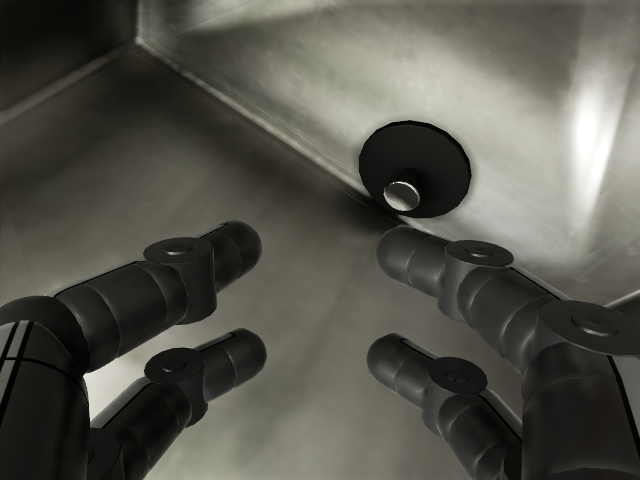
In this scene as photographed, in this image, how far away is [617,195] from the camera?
0.297m

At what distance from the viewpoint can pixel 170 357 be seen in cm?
12.4

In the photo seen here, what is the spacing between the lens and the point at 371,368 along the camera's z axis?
135mm

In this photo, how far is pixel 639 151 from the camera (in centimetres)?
27.3

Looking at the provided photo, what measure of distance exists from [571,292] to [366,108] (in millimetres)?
232

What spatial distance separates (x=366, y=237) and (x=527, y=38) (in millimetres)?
176

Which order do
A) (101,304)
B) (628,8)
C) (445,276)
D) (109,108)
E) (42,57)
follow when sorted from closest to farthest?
(101,304) → (445,276) → (628,8) → (42,57) → (109,108)

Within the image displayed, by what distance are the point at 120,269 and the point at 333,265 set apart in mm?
246

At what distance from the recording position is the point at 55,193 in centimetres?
27.8

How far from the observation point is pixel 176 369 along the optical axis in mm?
119

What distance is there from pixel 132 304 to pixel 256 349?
0.055 meters

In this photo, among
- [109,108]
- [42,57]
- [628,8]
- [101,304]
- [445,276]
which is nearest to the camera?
[101,304]

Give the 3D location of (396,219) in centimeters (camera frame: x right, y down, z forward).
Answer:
(6.7, -1.8, 38.4)

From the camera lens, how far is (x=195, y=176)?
12.83 inches

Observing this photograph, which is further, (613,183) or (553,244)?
(553,244)

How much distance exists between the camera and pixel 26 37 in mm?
271

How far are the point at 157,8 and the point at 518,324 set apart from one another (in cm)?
36.7

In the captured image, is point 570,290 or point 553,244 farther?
point 570,290

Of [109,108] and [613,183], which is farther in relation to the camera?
[109,108]

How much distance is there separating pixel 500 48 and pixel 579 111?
2.49 inches

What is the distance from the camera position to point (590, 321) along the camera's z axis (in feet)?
0.252

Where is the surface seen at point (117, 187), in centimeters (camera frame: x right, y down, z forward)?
(-13.7, -3.6, 29.7)

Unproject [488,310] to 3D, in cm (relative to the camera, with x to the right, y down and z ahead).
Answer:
(3.5, 1.5, 9.1)
